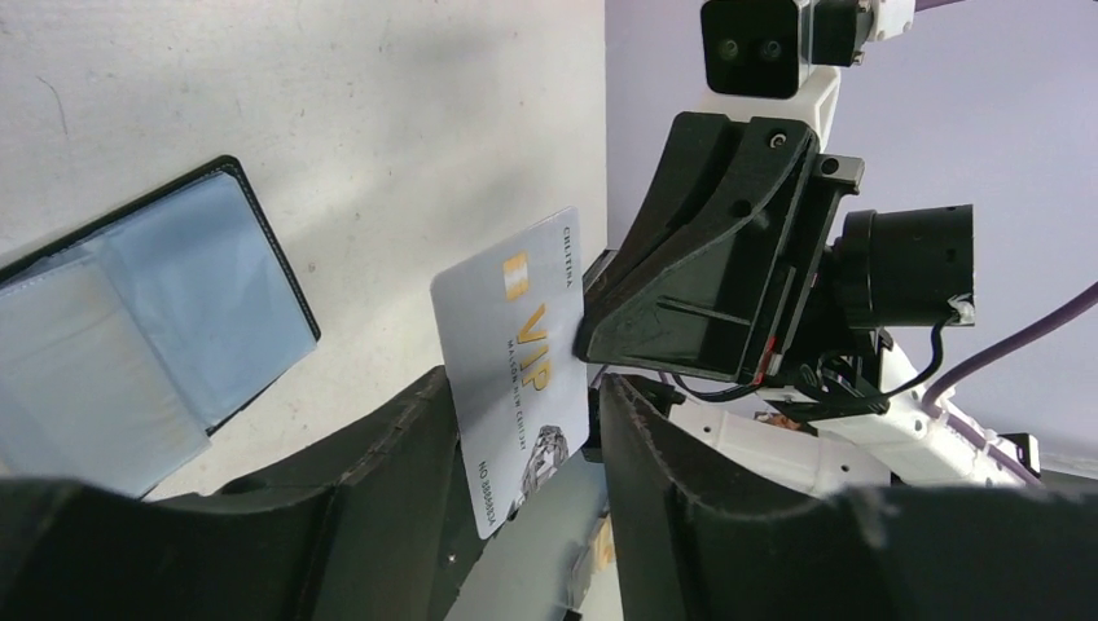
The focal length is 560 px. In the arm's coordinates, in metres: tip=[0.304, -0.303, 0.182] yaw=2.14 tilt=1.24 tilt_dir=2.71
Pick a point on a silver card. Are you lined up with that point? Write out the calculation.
Silver card: pixel (515, 342)
Going straight down, the gripper lands at: (509, 377)
Offset right in the image ≈ 0.002 m
Offset up in the image ≈ 0.009 m
Image right, in the arm's axes = (cos(yaw), sin(yaw)) = (cos(2.14), sin(2.14)) = (-0.539, 0.842)
Image up, in the arm's axes = (-sin(yaw), cos(yaw)) = (-0.842, -0.539)
Move = offset right × image right + offset up × image up = 0.002 × (-0.539, 0.842) + 0.009 × (-0.842, -0.539) = (-0.009, -0.003) m
Goal = tip + move = (0.304, -0.303) + (-0.009, -0.003) = (0.295, -0.306) m
Length of the move = √((-0.009)² + (-0.003)²) = 0.009 m
Lined up (within 0.02 m)? 0.009 < 0.02, so yes
